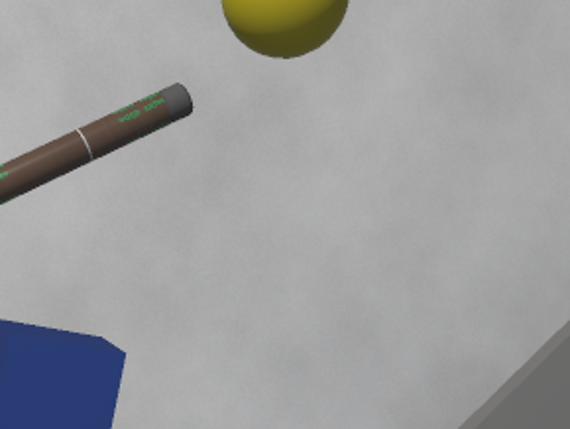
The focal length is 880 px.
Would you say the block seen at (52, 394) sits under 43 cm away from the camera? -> yes
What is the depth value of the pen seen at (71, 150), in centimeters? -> approx. 26.6 cm
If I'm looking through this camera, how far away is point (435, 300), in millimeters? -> approx. 325 mm
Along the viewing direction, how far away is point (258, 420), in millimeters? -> approx. 299 mm
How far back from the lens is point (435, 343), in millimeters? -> approx. 325 mm
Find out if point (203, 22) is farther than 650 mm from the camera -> no
